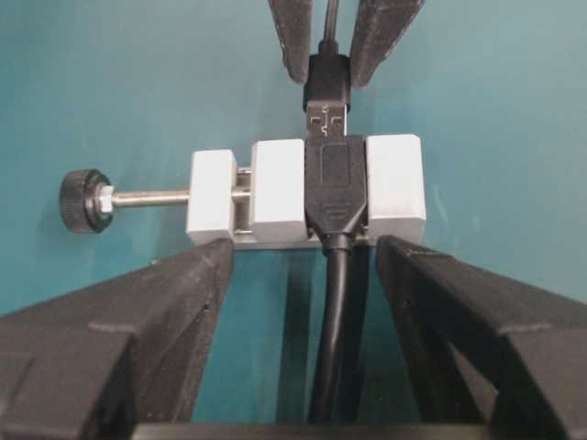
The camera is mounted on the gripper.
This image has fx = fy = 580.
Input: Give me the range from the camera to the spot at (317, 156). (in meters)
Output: 0.149 meters
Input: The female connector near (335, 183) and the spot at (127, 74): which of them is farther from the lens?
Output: The spot at (127, 74)
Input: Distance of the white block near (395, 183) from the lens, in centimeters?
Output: 14.1 centimeters
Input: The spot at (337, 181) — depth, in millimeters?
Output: 144 millimeters
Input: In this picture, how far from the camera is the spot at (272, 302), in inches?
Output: 6.1 inches
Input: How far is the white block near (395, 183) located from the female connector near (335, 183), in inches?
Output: 0.6 inches
